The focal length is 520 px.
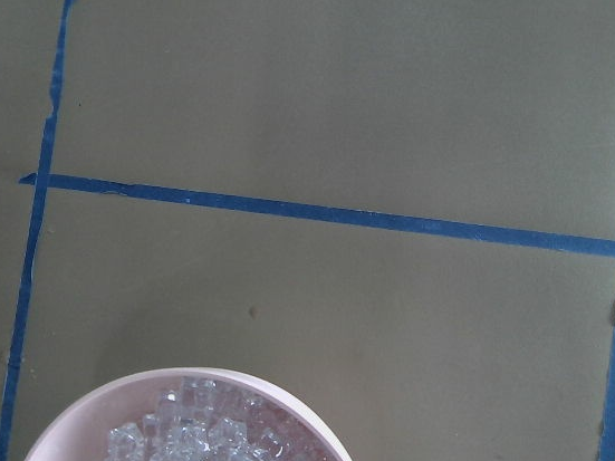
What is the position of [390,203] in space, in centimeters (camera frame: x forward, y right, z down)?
(34.3, 5.5, -1.8)

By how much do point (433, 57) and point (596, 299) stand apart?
18.7 cm

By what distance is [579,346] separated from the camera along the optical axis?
32.2 centimetres

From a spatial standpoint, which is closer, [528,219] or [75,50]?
[528,219]

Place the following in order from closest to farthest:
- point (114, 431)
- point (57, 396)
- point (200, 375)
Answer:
1. point (200, 375)
2. point (114, 431)
3. point (57, 396)

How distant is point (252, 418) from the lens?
309mm

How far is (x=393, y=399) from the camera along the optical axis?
1.107 ft

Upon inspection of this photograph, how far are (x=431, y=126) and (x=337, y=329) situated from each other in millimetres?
149

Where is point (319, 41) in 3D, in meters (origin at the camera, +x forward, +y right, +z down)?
(0.355, 0.008, -0.130)

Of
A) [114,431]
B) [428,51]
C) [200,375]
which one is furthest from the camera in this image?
[428,51]

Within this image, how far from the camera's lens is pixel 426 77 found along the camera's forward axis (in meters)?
0.34

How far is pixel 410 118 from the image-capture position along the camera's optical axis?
344 millimetres

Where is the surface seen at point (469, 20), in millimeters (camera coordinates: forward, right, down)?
(341, 107, -139)

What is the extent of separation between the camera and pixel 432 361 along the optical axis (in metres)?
0.34

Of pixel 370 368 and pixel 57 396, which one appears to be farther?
pixel 57 396

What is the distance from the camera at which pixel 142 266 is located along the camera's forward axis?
36.6 cm

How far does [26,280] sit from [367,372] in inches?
10.07

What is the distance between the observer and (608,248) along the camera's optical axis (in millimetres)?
322

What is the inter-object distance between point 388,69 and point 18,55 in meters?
0.28

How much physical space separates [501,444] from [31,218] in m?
0.36

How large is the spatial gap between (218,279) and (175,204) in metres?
0.06

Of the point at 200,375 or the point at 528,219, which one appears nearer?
the point at 200,375

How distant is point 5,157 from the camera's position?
38.5 cm
